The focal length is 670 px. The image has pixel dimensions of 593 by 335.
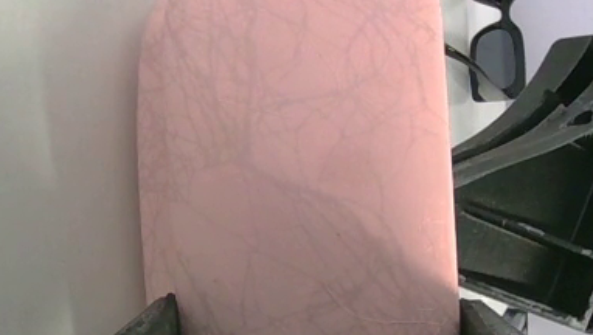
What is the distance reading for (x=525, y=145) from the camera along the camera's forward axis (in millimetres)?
208

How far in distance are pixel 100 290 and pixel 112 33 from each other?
0.063 metres

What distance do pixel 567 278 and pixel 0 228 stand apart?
0.167 meters

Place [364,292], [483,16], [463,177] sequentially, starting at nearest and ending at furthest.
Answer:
[364,292] → [463,177] → [483,16]

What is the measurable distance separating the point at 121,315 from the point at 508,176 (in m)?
0.123

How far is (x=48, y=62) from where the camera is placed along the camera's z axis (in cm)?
15.1

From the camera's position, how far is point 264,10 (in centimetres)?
13.4

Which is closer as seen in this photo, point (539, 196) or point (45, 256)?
point (45, 256)

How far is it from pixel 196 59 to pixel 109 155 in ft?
0.136

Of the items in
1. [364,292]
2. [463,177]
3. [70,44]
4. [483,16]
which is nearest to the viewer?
[364,292]

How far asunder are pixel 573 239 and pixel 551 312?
0.027 metres

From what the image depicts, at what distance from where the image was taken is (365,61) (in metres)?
0.131

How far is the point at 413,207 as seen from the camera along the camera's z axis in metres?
0.128

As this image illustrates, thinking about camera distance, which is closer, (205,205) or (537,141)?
(205,205)

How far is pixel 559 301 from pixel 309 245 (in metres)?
0.120

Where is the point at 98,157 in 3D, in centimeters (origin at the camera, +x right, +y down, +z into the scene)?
(-4.6, -0.2, 16.1)

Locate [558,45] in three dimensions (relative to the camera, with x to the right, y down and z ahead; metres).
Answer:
(0.099, -0.046, 0.254)

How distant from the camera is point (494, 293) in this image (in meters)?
0.205

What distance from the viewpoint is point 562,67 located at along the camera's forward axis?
241mm

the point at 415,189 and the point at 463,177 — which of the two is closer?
the point at 415,189

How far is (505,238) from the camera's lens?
208mm

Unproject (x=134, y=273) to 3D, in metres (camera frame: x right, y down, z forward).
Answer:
(-0.040, 0.027, 0.168)

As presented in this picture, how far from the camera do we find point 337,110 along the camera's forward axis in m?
0.129
